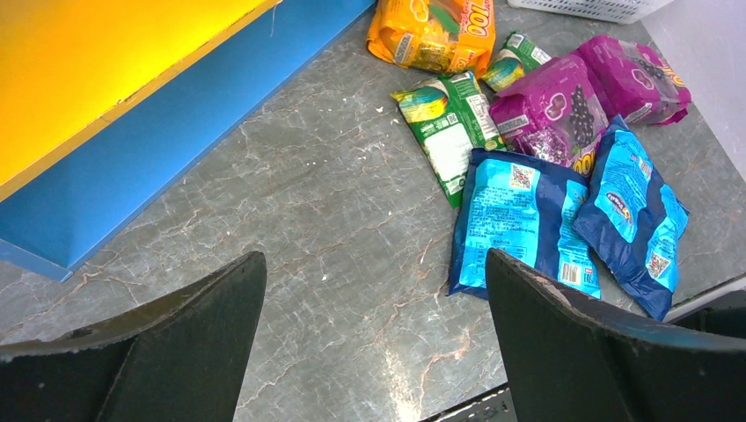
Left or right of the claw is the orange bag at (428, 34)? Should be right.
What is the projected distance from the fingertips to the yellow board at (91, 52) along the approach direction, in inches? Around 6.8 inches to go.
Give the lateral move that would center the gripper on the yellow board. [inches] Estimate: 7.7 inches left.
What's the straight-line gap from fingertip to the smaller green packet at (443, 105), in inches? Roughly 14.4 inches.
